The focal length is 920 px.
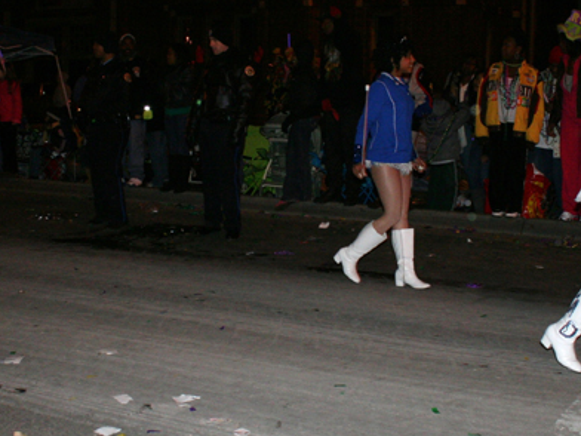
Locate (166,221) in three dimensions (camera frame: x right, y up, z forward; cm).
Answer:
(-161, -5, 1205)

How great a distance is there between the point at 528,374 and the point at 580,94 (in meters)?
4.68

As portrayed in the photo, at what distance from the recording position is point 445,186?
1287cm

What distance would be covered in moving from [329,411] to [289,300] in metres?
2.70

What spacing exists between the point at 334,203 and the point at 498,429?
875cm

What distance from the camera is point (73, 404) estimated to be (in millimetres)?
4987

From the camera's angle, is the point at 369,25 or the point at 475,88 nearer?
the point at 475,88

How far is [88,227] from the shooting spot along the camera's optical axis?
1146 centimetres

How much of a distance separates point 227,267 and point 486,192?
5243 millimetres

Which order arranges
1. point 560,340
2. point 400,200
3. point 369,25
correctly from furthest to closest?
1. point 369,25
2. point 400,200
3. point 560,340

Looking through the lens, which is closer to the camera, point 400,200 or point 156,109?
point 400,200

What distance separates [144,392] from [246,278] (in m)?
3.28

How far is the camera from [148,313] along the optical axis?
7.06 meters

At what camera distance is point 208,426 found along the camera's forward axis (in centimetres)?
464

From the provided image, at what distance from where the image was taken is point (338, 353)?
5975 millimetres

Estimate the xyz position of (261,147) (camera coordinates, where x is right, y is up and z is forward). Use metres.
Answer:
(-0.46, 1.13, 14.71)

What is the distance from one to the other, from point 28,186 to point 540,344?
11748 mm

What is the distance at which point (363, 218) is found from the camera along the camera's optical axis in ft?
40.4

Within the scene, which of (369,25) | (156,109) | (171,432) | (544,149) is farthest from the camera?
(369,25)

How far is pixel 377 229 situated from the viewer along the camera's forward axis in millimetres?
7826

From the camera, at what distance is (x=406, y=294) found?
25.5ft

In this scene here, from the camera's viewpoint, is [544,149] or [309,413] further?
[544,149]

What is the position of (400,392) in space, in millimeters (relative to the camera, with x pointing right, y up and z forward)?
(620, -974, 5190)
